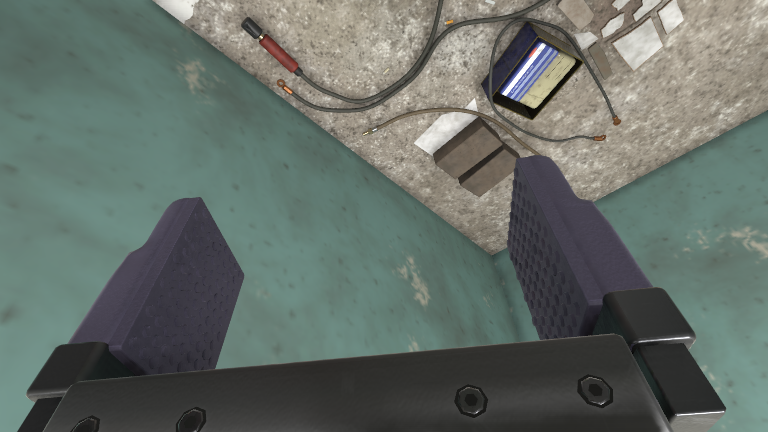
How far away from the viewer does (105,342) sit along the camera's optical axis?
0.084m

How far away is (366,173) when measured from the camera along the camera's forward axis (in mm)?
1314

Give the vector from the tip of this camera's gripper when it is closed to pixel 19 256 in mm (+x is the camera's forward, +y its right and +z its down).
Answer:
(357, -442, 47)

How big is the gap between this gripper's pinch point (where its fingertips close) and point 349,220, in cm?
96.4

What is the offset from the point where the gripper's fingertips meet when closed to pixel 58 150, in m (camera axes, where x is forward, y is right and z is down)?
(0.460, -0.478, -0.100)

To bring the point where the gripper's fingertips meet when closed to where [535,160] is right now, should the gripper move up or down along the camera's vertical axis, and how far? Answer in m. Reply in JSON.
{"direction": "up", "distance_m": 0.018}

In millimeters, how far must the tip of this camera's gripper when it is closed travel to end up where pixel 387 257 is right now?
1017

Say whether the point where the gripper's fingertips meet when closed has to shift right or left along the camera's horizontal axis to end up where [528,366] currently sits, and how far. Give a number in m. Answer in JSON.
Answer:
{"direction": "right", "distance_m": 0.029}

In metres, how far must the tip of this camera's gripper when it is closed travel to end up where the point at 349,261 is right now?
0.874

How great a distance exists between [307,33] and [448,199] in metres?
0.795

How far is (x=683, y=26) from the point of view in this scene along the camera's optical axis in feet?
3.612

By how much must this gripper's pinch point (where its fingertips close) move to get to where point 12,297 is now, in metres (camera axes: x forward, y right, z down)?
(0.332, -0.427, 0.093)

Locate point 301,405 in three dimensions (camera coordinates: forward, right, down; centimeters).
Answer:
(6.1, -1.3, 2.9)

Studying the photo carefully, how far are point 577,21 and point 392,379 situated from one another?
4.059 feet

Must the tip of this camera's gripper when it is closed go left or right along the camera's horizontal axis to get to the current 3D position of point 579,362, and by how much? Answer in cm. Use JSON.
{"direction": "right", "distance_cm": 3.6}

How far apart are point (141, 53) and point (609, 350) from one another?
996mm

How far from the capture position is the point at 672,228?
1.384 meters

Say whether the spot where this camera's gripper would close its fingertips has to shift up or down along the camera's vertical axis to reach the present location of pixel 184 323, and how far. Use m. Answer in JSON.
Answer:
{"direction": "down", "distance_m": 0.026}

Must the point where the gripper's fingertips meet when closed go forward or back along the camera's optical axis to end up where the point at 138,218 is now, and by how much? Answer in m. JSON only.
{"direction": "forward", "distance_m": 0.500}

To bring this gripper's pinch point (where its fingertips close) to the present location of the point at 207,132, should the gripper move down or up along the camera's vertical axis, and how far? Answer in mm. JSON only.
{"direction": "up", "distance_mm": 181}
